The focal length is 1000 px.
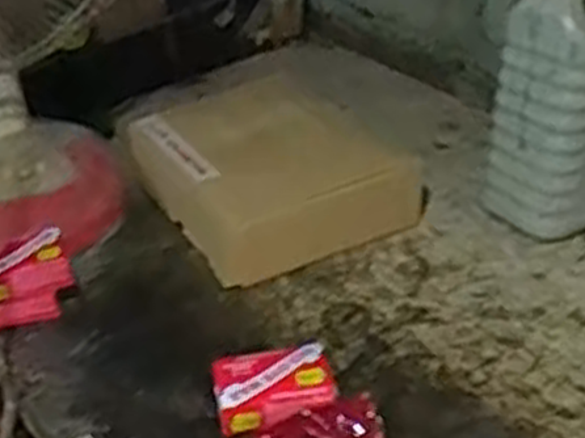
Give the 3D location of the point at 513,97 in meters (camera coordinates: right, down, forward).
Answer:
(0.202, -0.110, 0.968)

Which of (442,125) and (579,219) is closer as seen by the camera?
(579,219)

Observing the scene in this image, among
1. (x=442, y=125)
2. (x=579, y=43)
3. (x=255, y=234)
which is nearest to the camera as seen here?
(x=579, y=43)

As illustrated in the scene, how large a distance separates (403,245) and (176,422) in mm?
316

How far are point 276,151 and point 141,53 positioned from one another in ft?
1.026

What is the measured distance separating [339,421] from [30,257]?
13.57 inches

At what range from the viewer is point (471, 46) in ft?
4.264

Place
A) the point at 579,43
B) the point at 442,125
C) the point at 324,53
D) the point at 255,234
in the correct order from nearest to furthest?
the point at 579,43
the point at 255,234
the point at 442,125
the point at 324,53

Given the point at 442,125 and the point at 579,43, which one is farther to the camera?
the point at 442,125

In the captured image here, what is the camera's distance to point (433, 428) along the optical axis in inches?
30.49

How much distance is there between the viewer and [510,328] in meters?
0.885

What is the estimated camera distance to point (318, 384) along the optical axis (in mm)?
789

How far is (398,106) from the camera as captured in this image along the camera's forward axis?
50.54 inches

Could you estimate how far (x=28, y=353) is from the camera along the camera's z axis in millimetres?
885

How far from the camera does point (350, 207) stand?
104.0 cm

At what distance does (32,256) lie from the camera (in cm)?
92.3

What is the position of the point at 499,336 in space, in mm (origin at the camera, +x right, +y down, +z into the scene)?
(176, 102, 876)

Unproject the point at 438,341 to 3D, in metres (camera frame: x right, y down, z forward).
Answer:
(0.126, 0.107, 0.876)

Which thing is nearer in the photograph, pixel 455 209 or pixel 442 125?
pixel 455 209

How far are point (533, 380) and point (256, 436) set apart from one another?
0.769 ft

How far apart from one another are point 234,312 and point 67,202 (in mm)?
242

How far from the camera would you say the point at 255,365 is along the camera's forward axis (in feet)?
2.637

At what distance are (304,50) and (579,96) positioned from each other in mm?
612
